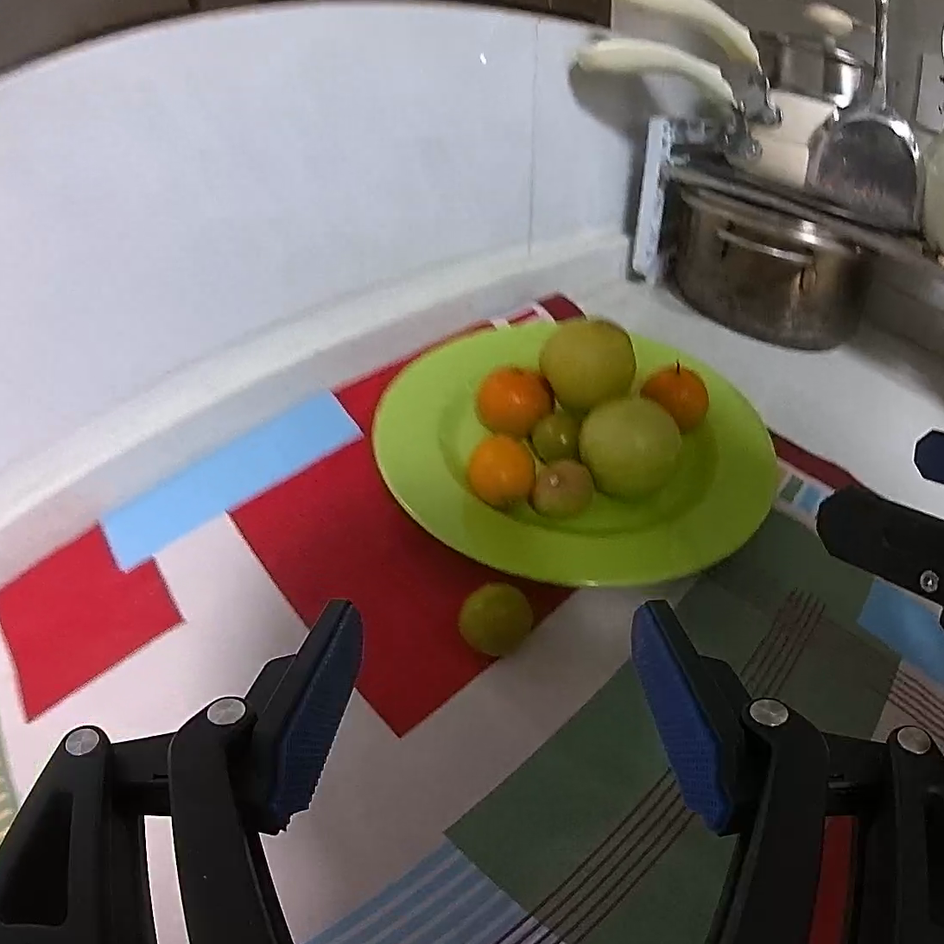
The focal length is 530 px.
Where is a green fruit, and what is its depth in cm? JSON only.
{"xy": [630, 441], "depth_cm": 23.6}
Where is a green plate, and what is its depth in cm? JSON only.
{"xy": [668, 535], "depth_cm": 23.3}
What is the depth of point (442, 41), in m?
0.244
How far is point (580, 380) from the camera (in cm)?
25.4
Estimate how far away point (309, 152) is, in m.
0.237
